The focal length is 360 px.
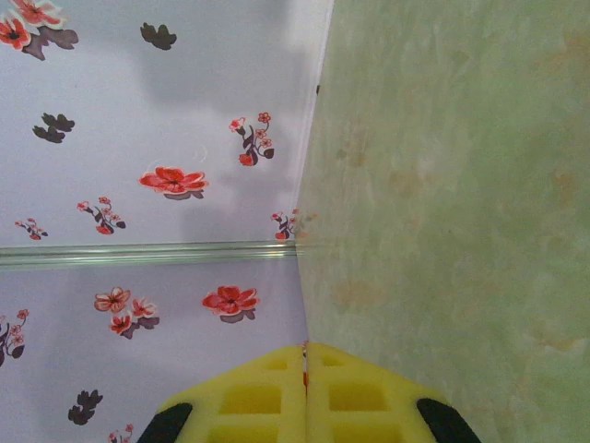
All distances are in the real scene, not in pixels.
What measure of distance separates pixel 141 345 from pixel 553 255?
714mm

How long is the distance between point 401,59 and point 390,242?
142 millimetres

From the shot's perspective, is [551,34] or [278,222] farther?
[278,222]

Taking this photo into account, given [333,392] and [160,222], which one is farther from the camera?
[160,222]

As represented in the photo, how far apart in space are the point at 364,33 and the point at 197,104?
0.937 feet

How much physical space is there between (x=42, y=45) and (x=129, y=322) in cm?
49.7

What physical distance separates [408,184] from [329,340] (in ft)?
1.008

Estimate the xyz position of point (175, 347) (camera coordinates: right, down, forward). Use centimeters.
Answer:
(-23.7, 24.3, 69.3)

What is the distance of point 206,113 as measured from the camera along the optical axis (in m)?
0.548

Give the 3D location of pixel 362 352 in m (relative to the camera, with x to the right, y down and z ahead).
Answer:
(0.067, 0.133, 0.368)

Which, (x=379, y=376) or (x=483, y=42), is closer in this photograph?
(x=379, y=376)

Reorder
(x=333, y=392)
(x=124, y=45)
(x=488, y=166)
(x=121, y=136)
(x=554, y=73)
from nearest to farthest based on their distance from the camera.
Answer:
(x=333, y=392), (x=554, y=73), (x=488, y=166), (x=124, y=45), (x=121, y=136)

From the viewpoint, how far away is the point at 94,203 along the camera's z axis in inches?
26.47

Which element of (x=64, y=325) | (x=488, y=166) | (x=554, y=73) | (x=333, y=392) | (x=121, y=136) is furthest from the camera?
(x=64, y=325)

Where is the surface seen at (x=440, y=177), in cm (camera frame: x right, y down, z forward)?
(8.8, -2.8, 22.2)

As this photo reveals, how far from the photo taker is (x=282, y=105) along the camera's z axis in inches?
21.68

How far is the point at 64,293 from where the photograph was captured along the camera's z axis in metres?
0.728

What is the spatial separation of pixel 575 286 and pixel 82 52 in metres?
0.552

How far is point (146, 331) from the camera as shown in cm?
70.4

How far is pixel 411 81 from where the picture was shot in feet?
0.838

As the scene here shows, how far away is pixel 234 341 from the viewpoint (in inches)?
28.26

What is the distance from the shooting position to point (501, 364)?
173 millimetres

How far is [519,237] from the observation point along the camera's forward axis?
16.0 cm
